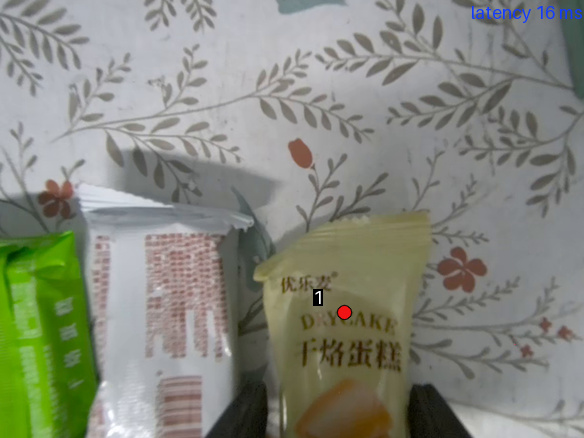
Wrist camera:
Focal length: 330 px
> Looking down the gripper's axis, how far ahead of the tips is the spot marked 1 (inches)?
0.3 in
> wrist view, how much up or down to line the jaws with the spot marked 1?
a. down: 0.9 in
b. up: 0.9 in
b
